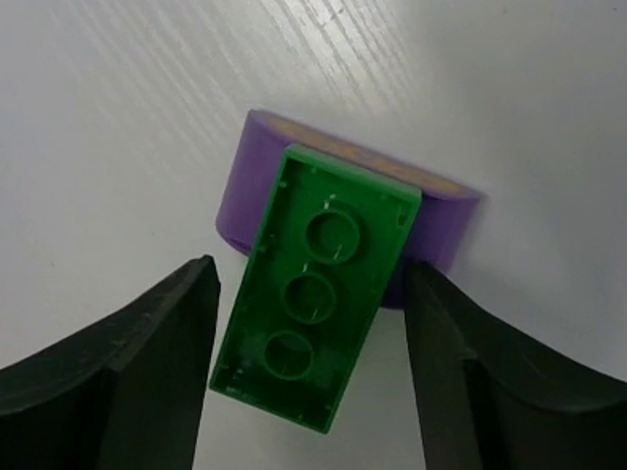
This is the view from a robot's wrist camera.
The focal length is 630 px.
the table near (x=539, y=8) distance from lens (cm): 14.5
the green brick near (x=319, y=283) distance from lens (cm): 13.9
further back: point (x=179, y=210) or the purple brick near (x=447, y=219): point (x=179, y=210)
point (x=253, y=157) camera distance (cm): 15.3
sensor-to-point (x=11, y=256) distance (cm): 19.2
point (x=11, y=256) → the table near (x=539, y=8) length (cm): 16.4
